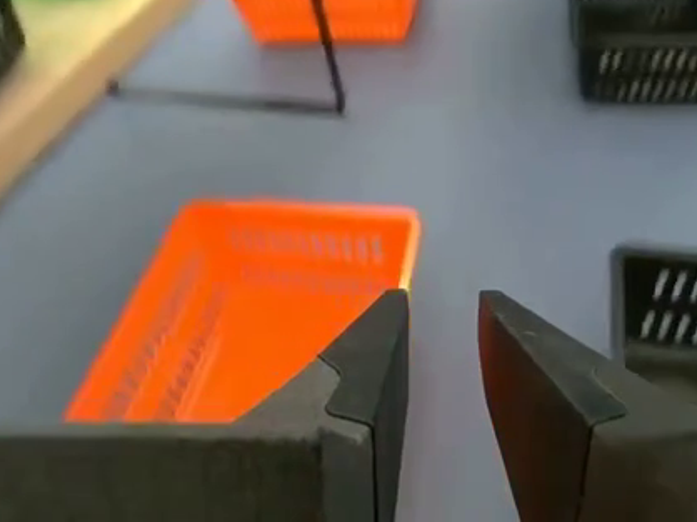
Compute the lateral displacement of the red basket @ column 252, row 314 from the center of the fingertips. In millimetres, please.
left by 81
Along the gripper's forward direction, how far do the fingertips have left to the red basket @ column 252, row 314 in millimetres? Digits only.
147
